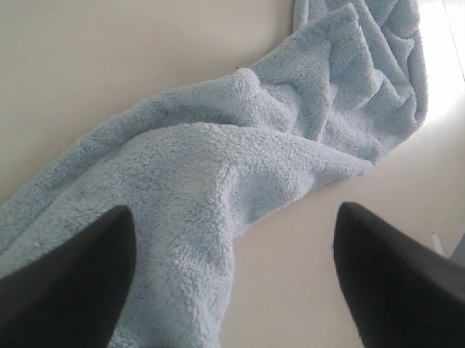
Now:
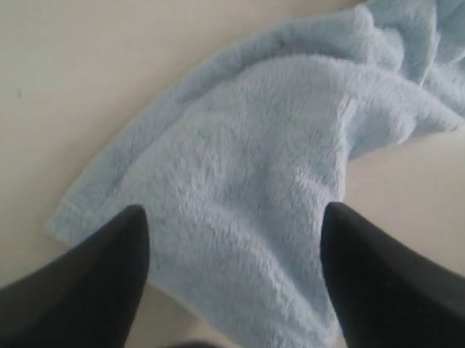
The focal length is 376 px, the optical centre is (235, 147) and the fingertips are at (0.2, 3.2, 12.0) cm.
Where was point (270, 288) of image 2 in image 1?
out of view
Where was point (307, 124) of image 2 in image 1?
[187, 198]
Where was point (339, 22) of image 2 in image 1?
[220, 86]
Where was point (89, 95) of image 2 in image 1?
out of view
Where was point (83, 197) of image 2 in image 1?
out of view
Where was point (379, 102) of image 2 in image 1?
[264, 163]
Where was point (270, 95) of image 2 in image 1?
[148, 171]
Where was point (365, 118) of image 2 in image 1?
[253, 181]
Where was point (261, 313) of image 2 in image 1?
out of view
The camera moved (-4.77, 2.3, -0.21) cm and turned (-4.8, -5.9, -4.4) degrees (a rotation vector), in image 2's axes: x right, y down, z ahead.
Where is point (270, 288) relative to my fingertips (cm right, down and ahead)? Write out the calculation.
Match in image 1: out of view, so can't triangulate
Depth by eye ~ 18.4 cm
Right of the camera = (x - centre x) * depth / focal length = (270 - 235) * 18.4 / 376 = 1.7 cm
Down from the camera = (y - centre y) * depth / focal length = (288 - 147) * 18.4 / 376 = 6.9 cm
From the fingertips = (right, down, depth) - fingertips = (1.7, 6.9, 18.4) - (0.2, 3.2, 12.0) = (1.5, 3.7, 6.4) cm
Between the fingers? no
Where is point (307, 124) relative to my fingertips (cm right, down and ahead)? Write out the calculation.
Match in image 1: (187, 198)
Lens distortion: small
Without the rotation = (187, 198) rotated by (4.8, 5.9, 4.4) degrees = (224, 164)
Disparity in x = 224 - 307 = -83 px
Pixels from centre = 224 - 235 = -11 px
Depth = (focal length * move right - pixels from centre * move ahead) / disparity = (376 * (-4.77) - (-11) * (-0.21)) / (-83) = (-1793.52 - 2.31) / (-83) = -1795.83 / (-83) = 21.6 cm
Right of the camera = (x - centre x) * depth / focal length = (307 - 235) * 21.6 / 376 = 4.1 cm
Down from the camera = (y - centre y) * depth / focal length = (124 - 147) * 21.6 / 376 = -1.3 cm
From the fingertips = (right, down, depth) - fingertips = (4.1, -1.3, 21.6) - (0.2, 3.2, 12.0) = (3.9, -4.5, 9.6) cm
Between the fingers? no
